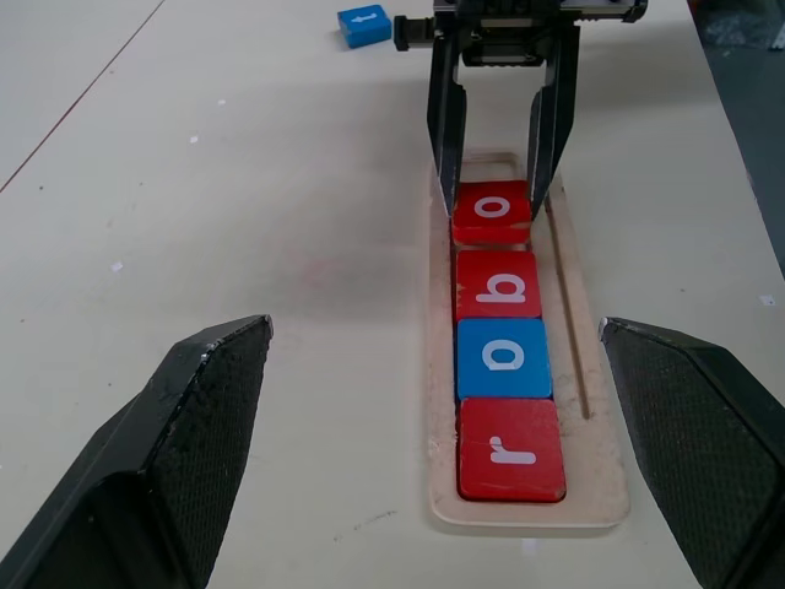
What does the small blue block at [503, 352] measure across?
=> 30 mm or so.
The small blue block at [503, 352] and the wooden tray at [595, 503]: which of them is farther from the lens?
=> Looks like the small blue block.
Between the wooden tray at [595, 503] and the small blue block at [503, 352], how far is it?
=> They're about 53 mm apart.
